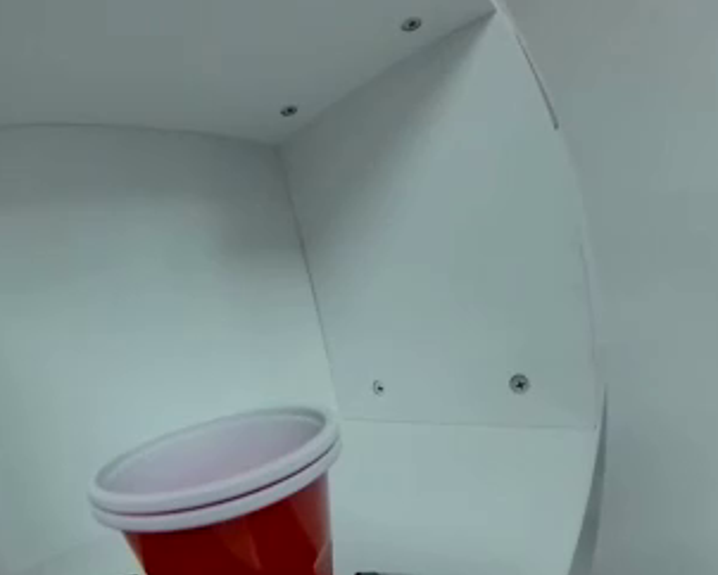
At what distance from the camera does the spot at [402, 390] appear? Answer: 33.5 cm.
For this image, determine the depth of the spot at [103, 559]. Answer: 13.1 cm.
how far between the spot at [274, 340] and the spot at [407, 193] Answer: 17.3 cm.
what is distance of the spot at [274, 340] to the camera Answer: 32.8 cm.
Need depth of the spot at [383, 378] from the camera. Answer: 34.7 cm.
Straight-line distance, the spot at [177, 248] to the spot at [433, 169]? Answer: 21.1 cm.
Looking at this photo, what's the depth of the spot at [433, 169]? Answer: 30.6 cm.
